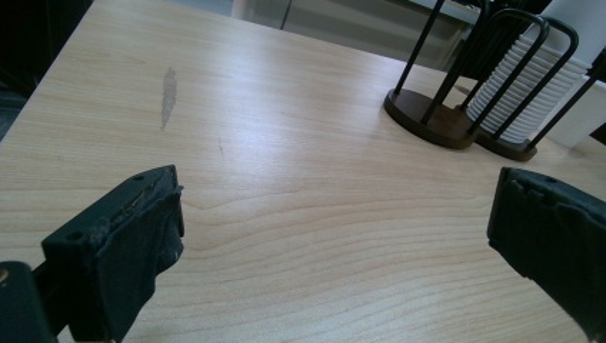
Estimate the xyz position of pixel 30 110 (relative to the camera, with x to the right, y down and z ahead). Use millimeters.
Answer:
(-153, -34, 173)

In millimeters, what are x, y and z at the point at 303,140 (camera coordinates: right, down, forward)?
(0, -24, 240)

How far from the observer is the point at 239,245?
0.149 m

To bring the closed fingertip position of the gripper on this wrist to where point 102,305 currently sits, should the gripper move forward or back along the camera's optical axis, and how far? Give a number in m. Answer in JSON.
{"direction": "back", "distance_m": 0.056}

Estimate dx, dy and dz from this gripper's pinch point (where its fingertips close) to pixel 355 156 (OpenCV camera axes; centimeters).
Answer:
(3.2, -1.9, 13.3)

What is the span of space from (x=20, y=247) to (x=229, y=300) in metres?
0.081

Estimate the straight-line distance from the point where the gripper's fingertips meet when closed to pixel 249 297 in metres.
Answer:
0.058

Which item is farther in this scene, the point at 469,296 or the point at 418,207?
the point at 418,207

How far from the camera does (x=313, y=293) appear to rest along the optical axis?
0.464 ft

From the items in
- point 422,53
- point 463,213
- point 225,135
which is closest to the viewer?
point 225,135

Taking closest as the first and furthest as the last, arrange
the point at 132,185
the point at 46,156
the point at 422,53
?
the point at 132,185 → the point at 46,156 → the point at 422,53

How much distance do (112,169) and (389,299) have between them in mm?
155

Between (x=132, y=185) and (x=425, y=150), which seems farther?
(x=425, y=150)

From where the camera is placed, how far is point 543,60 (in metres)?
0.310

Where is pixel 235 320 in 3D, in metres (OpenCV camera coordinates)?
(-0.027, 0.059, 0.122)

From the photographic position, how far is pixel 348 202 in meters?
0.200

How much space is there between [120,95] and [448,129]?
11.87 inches

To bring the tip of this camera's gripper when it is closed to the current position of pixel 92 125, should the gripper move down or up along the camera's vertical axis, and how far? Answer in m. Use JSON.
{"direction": "up", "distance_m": 0.035}

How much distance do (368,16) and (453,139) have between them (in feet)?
4.869

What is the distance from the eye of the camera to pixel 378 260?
0.554 ft

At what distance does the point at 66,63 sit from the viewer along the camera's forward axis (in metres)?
0.219

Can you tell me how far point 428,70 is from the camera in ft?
1.872

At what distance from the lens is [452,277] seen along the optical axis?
0.581 ft

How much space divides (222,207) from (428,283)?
0.388 ft

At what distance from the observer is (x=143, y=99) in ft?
0.704

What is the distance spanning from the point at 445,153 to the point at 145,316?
0.287 metres
